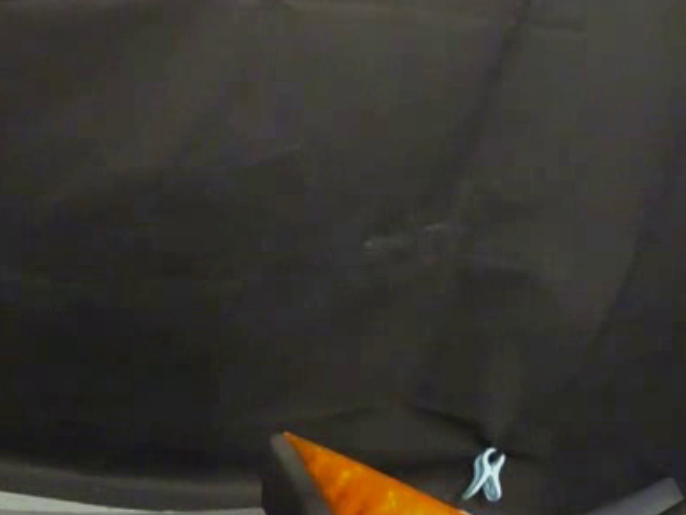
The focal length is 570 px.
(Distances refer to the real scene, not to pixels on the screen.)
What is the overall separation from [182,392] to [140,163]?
43.6 centimetres

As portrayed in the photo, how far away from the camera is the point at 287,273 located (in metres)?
0.758

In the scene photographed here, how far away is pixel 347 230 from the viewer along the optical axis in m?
0.744

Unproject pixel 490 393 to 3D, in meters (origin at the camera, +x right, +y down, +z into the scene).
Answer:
(0.293, 0.282, 1.012)

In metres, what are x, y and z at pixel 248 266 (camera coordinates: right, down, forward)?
(-0.123, 0.013, 0.735)

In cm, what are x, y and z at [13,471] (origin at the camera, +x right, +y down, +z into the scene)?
(-60.8, 51.5, 92.6)

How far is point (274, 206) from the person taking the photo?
0.694 metres

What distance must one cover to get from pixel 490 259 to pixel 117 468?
0.779 metres

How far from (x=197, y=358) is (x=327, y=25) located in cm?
55.1

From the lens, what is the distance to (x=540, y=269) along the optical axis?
864 mm

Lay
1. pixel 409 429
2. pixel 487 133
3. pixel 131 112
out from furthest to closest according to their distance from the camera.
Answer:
pixel 409 429, pixel 487 133, pixel 131 112

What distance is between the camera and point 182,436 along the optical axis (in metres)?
0.914

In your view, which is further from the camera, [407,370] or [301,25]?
[407,370]

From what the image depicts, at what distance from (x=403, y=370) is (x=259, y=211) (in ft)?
1.397

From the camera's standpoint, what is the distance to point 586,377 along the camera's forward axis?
1.028 meters

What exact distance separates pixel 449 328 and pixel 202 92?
563 millimetres

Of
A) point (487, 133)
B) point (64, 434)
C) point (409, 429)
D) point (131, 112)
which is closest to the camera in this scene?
point (131, 112)

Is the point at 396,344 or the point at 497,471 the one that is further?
the point at 497,471

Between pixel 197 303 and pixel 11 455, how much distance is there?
578 mm

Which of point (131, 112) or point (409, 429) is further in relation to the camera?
point (409, 429)

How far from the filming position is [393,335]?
87.8 cm

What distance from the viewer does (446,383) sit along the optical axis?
976 mm

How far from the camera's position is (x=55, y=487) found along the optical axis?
0.946m
